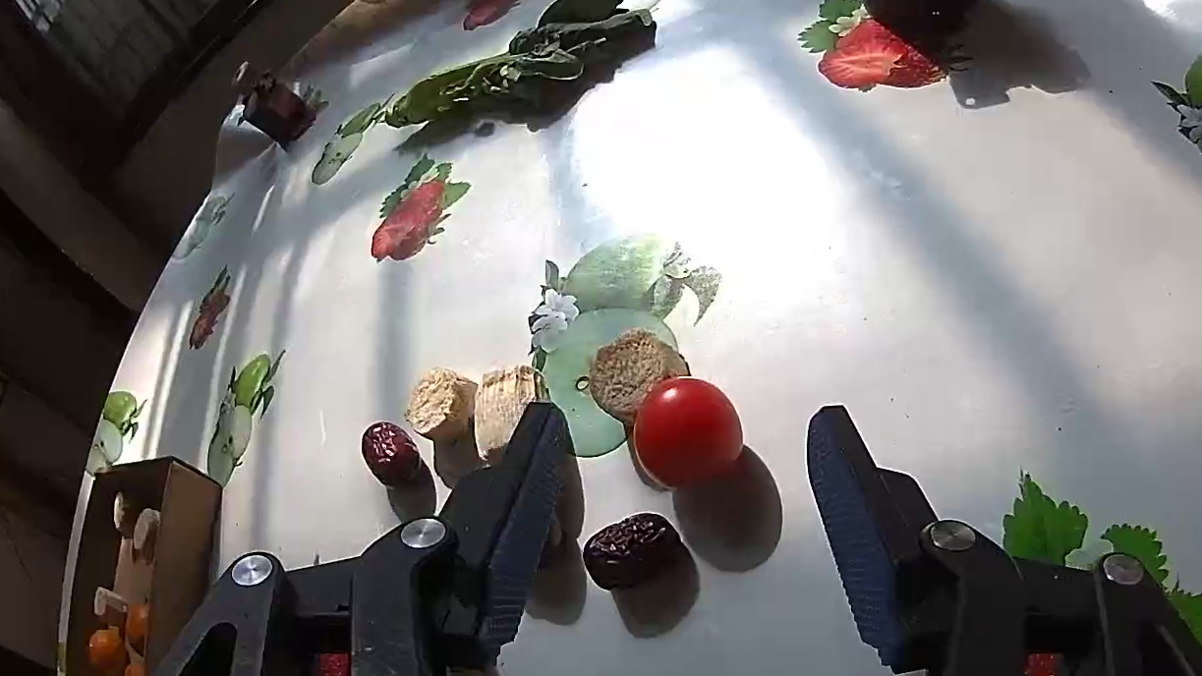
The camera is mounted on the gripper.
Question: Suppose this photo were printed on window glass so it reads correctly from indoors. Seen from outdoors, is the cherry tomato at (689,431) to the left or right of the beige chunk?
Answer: left

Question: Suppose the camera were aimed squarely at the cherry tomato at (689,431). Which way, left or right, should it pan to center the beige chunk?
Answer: left

